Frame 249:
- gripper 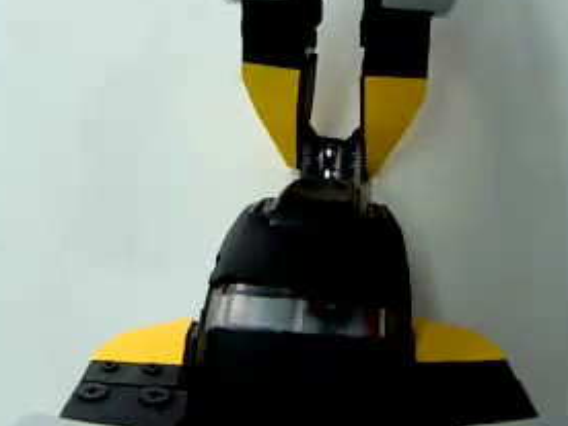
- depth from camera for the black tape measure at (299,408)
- Approximately 76 millimeters.
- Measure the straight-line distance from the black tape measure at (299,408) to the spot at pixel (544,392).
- Approximately 120 millimeters.
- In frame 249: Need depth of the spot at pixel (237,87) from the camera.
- Approximately 188 millimeters.
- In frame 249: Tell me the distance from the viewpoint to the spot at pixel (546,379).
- Approximately 139 millimeters.
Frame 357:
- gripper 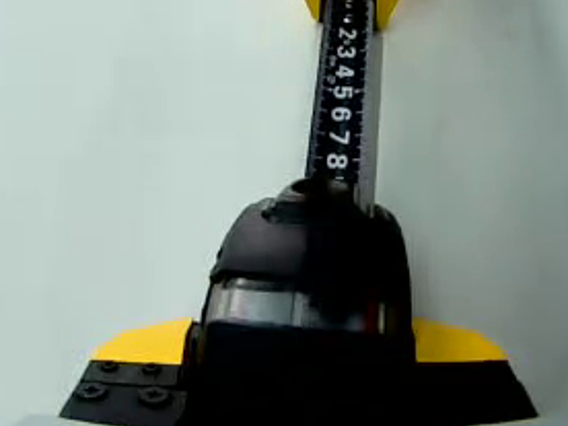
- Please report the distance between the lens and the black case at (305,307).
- Approximately 78 millimeters.
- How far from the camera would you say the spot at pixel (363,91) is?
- Approximately 172 millimeters.
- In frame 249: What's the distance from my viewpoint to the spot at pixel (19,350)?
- Approximately 166 millimeters.
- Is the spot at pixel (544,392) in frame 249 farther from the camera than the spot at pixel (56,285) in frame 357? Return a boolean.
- False
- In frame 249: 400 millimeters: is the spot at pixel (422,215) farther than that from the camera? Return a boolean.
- False
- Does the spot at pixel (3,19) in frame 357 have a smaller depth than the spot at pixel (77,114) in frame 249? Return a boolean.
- False
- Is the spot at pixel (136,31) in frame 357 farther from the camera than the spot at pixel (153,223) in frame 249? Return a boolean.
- True
